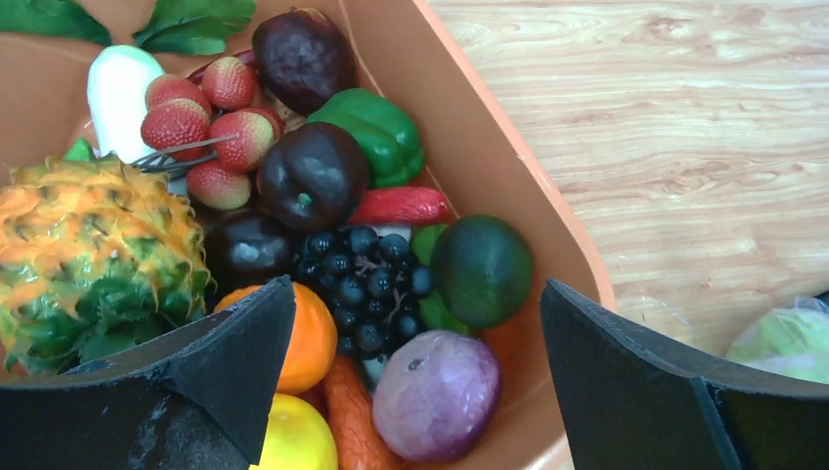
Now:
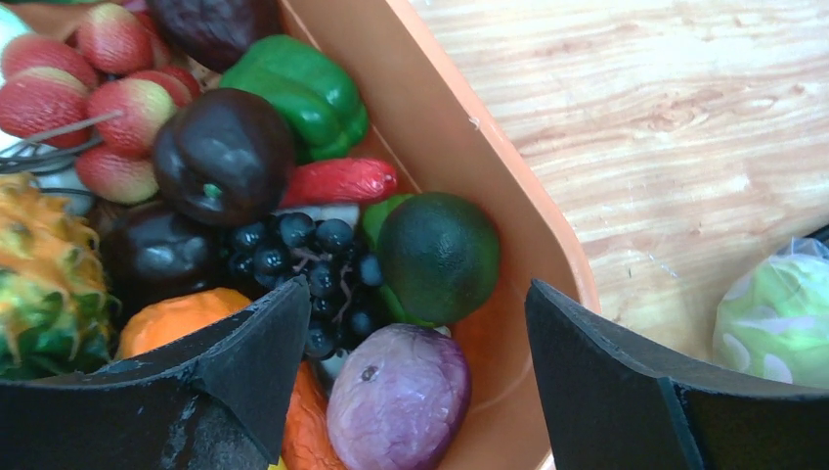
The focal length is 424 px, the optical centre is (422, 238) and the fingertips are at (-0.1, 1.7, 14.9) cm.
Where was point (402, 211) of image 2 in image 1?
[455, 227]
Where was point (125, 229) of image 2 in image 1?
[224, 228]
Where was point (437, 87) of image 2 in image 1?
[490, 130]
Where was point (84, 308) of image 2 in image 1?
[195, 282]
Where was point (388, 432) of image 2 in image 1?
[431, 411]
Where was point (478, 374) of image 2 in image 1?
[506, 378]
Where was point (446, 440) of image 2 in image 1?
[481, 424]
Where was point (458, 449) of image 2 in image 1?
[489, 440]
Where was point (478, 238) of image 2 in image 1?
[518, 251]
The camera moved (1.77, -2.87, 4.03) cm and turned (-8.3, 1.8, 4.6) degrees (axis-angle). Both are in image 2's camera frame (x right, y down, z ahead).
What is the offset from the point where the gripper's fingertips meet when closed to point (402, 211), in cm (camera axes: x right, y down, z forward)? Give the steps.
Match in image 1: (455, 227)
Lens distortion: small
Corrected for the turn = (455, 227) rotated by (8.3, -1.8, -4.6) degrees = (439, 163)
Disparity in y = 163 - 211 = -48 px
Pixels from centre = 163 - 238 = -75 px
Depth = (focal length * move down - pixels from centre * move ahead) / disparity = (424 * (-2.87) - (-75) * 4.03) / (-48) = (-1216.88 - (-302.25)) / (-48) = -914.63 / (-48) = 19.1 cm
Right of the camera = (x - centre x) * depth / focal length = (402 - 422) * 19.1 / 424 = -0.9 cm
Down from the camera = (y - centre y) * depth / focal length = (211 - 238) * 19.1 / 424 = -1.2 cm
From the fingertips = (right, down, depth) - fingertips = (-0.9, -1.2, 19.1) - (-0.1, 1.7, 14.9) = (-0.8, -2.9, 4.2) cm
Between the fingers? no
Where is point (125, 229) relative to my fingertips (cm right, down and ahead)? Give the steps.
Match in image 1: (224, 228)
Lens distortion: small
Corrected for the turn = (224, 228) rotated by (8.3, -1.8, -4.6) degrees = (202, 182)
Disparity in x = 202 - 125 = 77 px
Pixels from centre = 202 - 422 = -220 px
Depth = (focal length * move right - pixels from centre * move ahead) / disparity = (424 * 1.77 - (-220) * 4.03) / 77 = (750.48 - (-886.6)) / 77 = 1637.08 / 77 = 21.3 cm
Right of the camera: about -15.1 cm
Down from the camera: about -0.5 cm
From the fingertips = (right, down, depth) - fingertips = (-15.1, -0.5, 21.3) - (-0.1, 1.7, 14.9) = (-15.0, -2.2, 6.4) cm
Between the fingers? no
